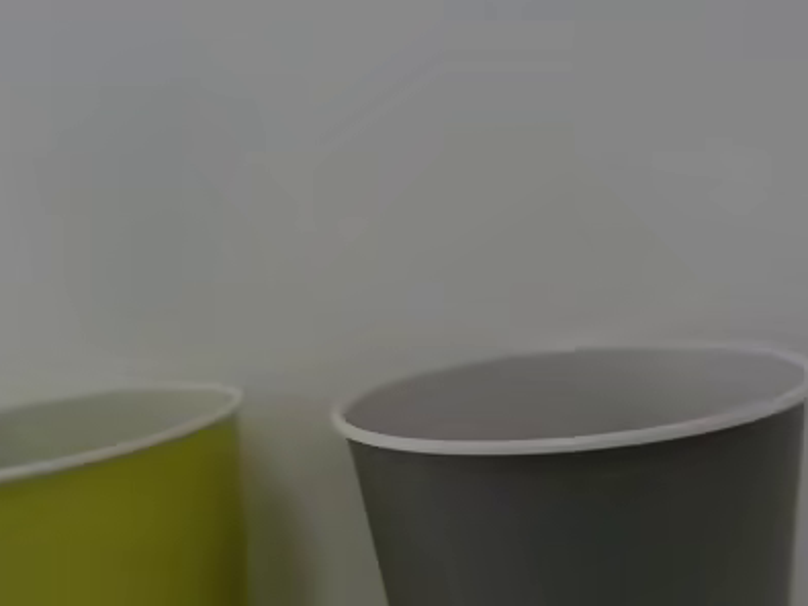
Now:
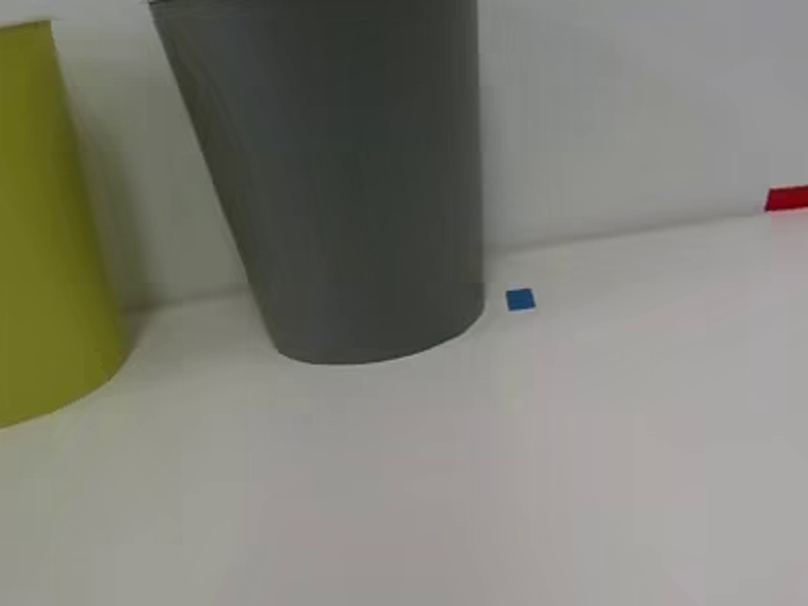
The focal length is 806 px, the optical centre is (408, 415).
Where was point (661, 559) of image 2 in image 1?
out of view
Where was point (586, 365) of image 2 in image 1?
out of view
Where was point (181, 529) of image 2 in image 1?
out of view
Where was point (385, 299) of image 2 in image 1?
out of view
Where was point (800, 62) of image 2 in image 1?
out of view
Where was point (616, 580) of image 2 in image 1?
out of view
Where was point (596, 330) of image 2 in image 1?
out of view
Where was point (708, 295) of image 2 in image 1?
out of view
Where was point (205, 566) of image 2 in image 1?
out of view
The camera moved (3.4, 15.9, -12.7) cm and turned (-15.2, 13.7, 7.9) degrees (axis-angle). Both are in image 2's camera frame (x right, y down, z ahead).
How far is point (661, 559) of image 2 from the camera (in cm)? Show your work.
Same point in image 1: out of view, so can't triangulate
Depth ~ 32.2 cm
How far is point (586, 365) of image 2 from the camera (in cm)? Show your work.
Same point in image 1: out of view, so can't triangulate
Depth ~ 47.8 cm
